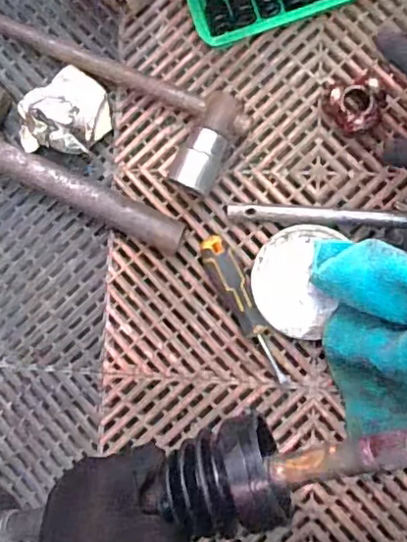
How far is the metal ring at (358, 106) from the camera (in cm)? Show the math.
Endpoints: (322, 105), (386, 105)
Actual size ≈ 6.0 cm
Size in the image = 386 − 322 = 64 px
Focal length ≈ 570 px
Distance from the camera = focal length × actual size / size in the image = 570 × 6.0 / 64 = 53.4 cm
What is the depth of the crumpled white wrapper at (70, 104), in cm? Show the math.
Endpoints: (16, 108), (110, 109)
Actual size ≈ 9.1 cm
Size in the image = √((110 − 16)² + (109 − 108)²) = 94 px
Distance from the camera = focal length × actual size / size in the image = 570 × 9.1 / 94 = 55.2 cm
